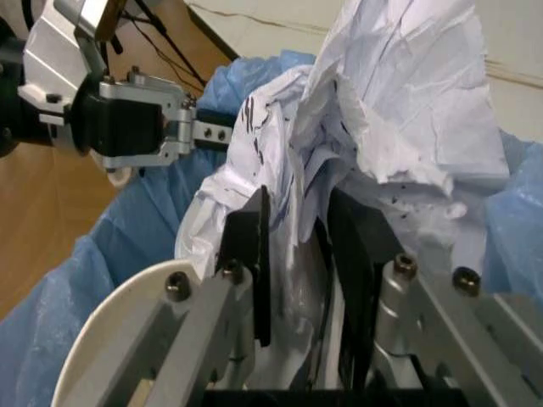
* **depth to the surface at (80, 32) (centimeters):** 16.2
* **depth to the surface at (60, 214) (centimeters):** 139.3
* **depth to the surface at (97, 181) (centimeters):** 144.7
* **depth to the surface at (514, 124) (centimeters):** 25.7
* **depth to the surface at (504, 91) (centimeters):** 27.6
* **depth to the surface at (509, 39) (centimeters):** 30.5
